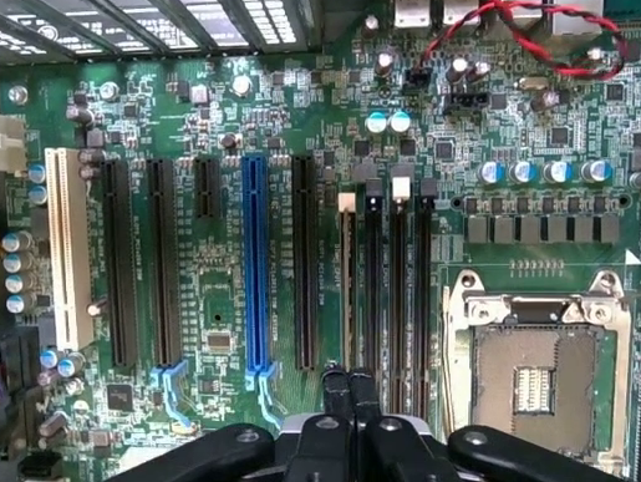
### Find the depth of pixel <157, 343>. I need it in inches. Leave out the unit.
8.4

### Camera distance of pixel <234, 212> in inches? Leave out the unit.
8.3

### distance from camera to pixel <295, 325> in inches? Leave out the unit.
8.1

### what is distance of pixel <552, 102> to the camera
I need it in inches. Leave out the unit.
7.4

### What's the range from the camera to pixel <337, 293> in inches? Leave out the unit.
8.3

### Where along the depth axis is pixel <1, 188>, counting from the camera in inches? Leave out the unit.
8.3

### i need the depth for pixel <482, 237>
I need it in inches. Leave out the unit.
7.9

